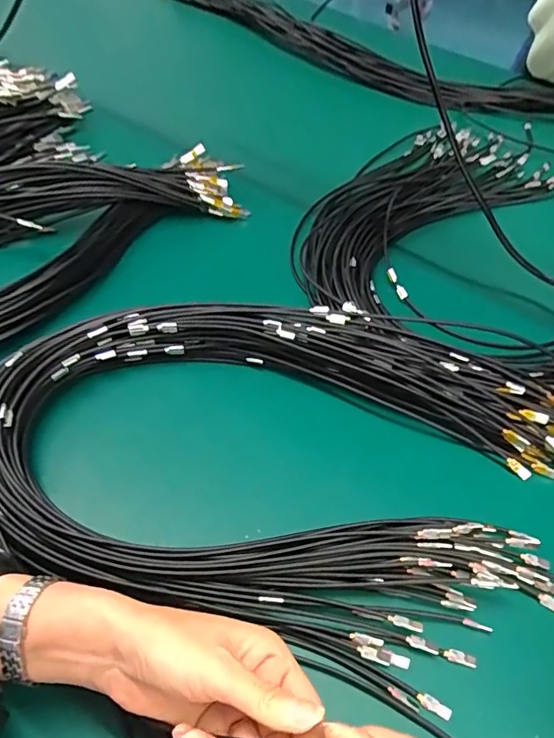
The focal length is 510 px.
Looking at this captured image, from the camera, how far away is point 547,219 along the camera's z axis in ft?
2.313

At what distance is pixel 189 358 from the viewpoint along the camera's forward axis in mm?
517

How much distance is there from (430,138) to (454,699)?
79.1 cm

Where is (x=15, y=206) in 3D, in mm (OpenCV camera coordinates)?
(-279, -161, 629)

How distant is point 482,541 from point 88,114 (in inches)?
31.54

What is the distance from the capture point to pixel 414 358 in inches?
18.20

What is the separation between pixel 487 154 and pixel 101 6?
0.711m

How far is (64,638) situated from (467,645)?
26.2cm

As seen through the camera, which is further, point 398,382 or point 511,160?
point 511,160

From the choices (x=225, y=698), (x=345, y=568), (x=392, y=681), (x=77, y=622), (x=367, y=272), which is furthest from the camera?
(x=367, y=272)

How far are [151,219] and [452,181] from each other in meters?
0.398

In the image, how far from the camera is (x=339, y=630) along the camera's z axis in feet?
1.064

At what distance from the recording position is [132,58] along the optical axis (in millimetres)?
1189

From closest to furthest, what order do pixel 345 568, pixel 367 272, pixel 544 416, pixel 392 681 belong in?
pixel 392 681
pixel 345 568
pixel 544 416
pixel 367 272

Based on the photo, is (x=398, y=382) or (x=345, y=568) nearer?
(x=345, y=568)

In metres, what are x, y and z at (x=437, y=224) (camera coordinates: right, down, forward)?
(0.205, -0.170, 0.697)

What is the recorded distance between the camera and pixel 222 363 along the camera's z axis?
516mm

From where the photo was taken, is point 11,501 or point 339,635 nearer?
point 339,635

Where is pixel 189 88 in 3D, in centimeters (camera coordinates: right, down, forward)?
(-17.8, -56.7, 128.6)

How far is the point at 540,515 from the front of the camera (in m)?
0.403

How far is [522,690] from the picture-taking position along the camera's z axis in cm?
30.3

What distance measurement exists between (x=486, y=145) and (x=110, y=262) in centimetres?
56.9

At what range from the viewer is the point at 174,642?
0.225m
